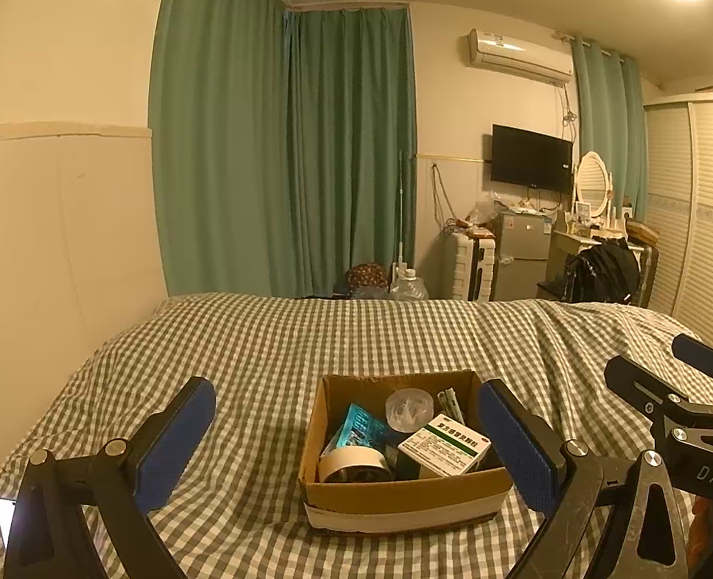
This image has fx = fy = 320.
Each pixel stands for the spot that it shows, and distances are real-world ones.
1. Tell me how far it is between the spot at [319, 51] and the spot at [240, 123].
1.32 m
2. Is the spot at [240, 123] or is the spot at [470, 167] the farther one from the camera?
the spot at [470, 167]
3. Please estimate how far the spot at [545, 122] lies from the spot at [201, 415].
2.85 m
